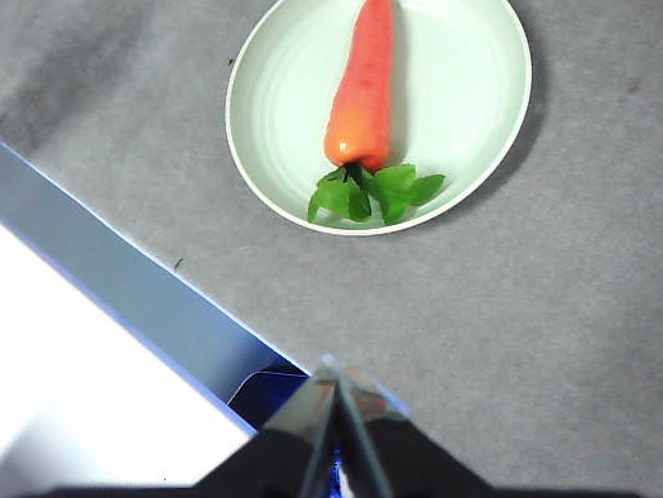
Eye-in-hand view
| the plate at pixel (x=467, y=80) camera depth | 37.8cm |
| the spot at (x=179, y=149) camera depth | 42.8cm |
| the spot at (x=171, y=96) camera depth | 44.4cm |
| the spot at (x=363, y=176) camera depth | 36.1cm |
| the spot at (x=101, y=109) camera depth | 45.8cm |
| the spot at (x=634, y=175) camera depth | 33.3cm |
